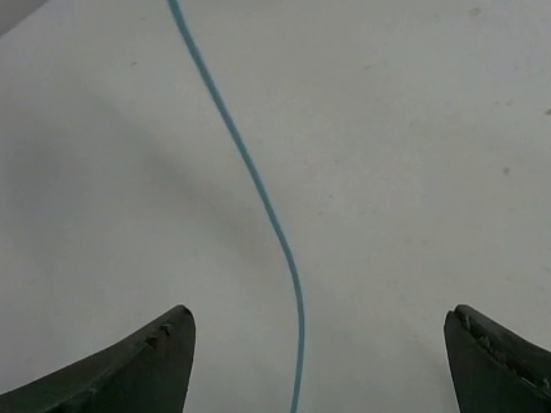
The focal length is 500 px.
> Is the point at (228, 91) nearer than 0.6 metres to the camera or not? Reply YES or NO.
YES
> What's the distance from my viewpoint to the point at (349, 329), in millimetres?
249 millimetres
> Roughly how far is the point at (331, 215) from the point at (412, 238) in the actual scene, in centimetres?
5.1 centimetres
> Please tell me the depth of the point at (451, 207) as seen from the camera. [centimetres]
26.5 centimetres
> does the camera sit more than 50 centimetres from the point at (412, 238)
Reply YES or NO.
NO
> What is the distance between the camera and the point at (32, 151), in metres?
0.456 metres
